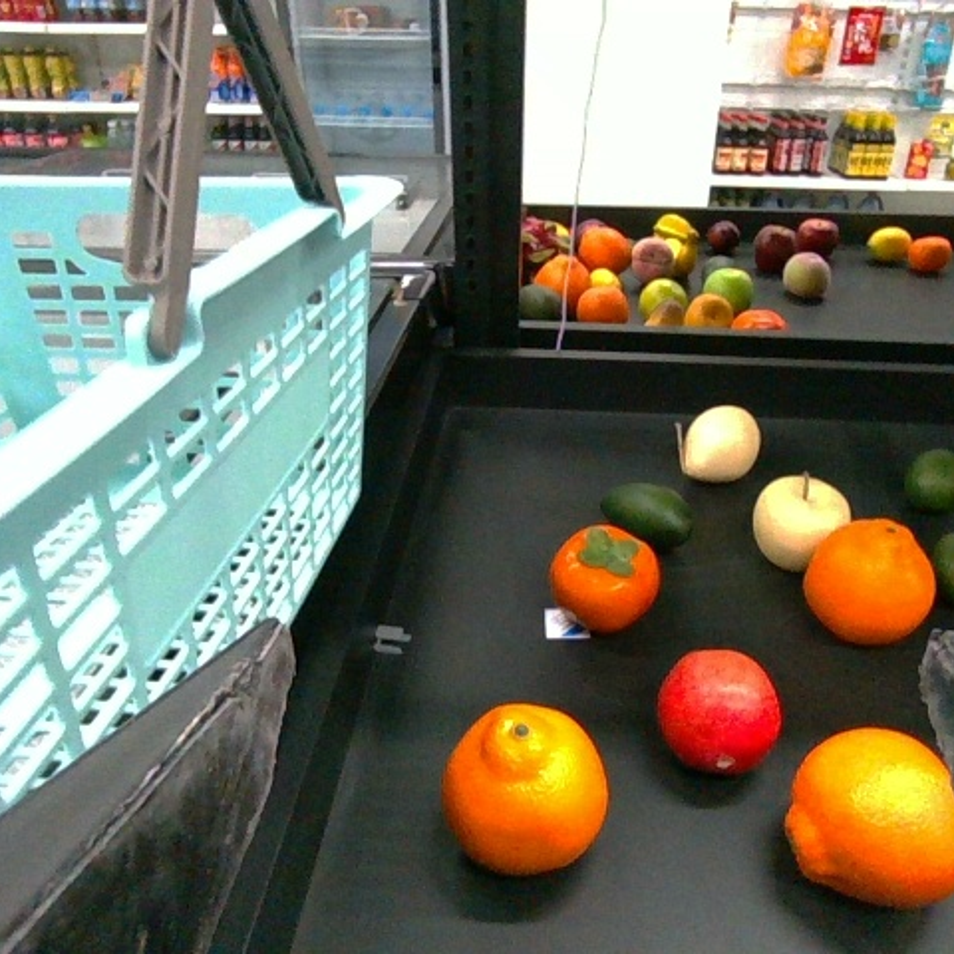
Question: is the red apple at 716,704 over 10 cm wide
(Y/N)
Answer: N

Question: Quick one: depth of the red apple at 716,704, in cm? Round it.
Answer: ~51 cm

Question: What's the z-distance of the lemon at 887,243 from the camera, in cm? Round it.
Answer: ~158 cm

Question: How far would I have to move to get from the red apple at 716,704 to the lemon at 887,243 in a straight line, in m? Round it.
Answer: ~1.37 m

